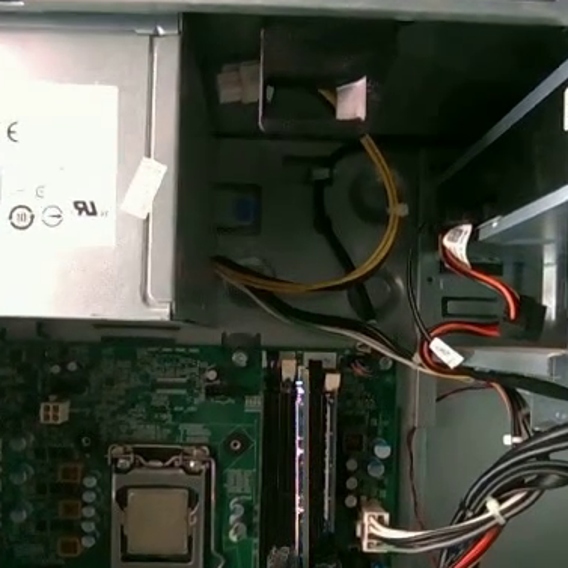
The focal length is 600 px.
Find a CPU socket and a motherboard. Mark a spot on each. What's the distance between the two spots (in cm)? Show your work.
CPU socket: pixel (160, 482), depth ≈ 29.4 cm
Motherboard: pixel (91, 472), depth ≈ 29.7 cm
Offset in the image plane ≈ 3.5 cm
Depth offset = 29.7 - 29.4 = 0.3 cm
Straight-line distance = sqrt(offset in the image plane^2 + depth offset^2) = sqrt(3.5^2 + 0.3^2) = 3.5 cm
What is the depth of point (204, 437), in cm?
30.0
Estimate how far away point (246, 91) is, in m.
0.223
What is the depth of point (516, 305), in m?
0.227
